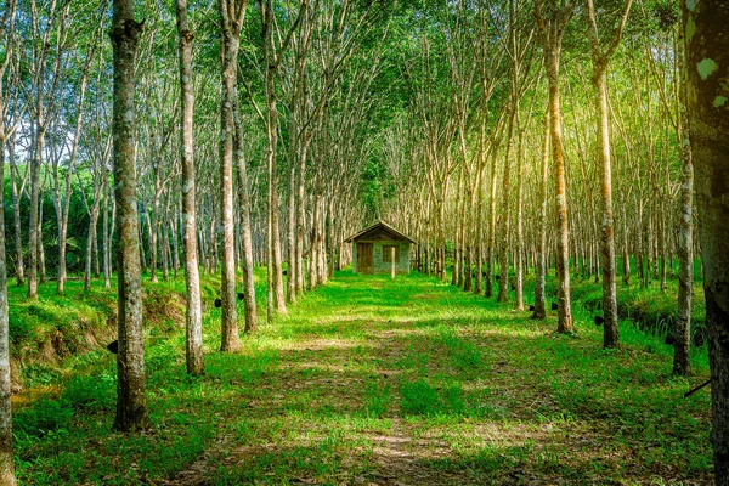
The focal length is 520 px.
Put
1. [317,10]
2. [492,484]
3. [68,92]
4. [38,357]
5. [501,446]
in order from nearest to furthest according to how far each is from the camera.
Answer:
[492,484], [501,446], [38,357], [317,10], [68,92]

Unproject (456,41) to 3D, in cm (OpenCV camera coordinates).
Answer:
(461, -1010, 2606)

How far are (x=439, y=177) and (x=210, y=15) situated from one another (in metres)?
15.6

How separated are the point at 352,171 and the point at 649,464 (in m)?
40.4

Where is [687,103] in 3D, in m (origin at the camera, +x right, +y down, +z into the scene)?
(1.19, -0.51, 1.92)

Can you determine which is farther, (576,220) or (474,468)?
(576,220)

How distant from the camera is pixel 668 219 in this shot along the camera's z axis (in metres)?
24.9

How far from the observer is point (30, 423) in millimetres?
7516

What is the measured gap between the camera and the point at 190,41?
9391 millimetres

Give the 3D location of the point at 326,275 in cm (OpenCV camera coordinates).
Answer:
(-282, 237, 3822)

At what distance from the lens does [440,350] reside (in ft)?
39.4

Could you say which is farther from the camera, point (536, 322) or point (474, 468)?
point (536, 322)

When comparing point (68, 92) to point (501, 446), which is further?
point (68, 92)

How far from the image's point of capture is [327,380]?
9438 mm

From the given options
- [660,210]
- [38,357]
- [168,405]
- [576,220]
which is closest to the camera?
[168,405]

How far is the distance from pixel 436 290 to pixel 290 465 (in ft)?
73.2

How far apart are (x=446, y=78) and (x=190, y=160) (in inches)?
922

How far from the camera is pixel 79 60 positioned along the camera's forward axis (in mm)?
22625

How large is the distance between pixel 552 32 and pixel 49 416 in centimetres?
1354

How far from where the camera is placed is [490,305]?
66.4 ft

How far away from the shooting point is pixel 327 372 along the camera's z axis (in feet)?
33.0

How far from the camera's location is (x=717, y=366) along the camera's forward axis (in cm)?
183

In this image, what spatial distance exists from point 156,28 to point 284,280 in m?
18.2
